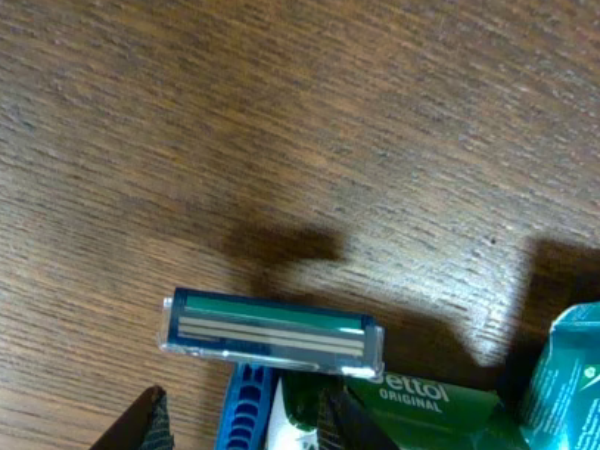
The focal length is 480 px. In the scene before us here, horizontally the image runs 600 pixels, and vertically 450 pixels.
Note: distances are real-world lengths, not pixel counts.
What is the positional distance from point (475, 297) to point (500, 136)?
0.124ft

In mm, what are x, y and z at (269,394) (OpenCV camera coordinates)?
(-7, 37, 103)

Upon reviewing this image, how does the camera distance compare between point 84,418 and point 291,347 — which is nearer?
point 291,347

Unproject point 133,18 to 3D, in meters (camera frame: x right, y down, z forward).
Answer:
(-0.029, -0.035, 0.080)

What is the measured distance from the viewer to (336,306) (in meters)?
0.113

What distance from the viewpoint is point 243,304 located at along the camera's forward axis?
0.291 feet

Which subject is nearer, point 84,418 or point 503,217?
point 503,217

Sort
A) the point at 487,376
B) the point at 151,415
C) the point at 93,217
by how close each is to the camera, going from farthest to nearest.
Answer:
1. the point at 487,376
2. the point at 93,217
3. the point at 151,415

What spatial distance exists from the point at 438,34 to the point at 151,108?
0.052 metres

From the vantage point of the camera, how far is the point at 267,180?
0.096 metres

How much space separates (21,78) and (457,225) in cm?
9.0

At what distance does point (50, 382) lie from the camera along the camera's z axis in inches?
4.71

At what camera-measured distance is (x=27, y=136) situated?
0.088 m

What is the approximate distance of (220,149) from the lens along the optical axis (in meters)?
0.092

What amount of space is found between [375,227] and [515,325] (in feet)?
0.145

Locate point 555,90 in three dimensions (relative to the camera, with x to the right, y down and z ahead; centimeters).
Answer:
(4.5, -2.4, 9.2)

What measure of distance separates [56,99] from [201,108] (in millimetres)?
27

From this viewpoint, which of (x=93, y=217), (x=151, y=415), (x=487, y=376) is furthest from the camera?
(x=487, y=376)

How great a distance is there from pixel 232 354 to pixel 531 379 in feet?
0.239

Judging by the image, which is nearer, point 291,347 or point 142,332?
point 291,347

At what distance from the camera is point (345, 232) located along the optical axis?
103mm

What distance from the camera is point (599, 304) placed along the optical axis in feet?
0.341

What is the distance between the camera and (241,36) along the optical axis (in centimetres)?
8.3
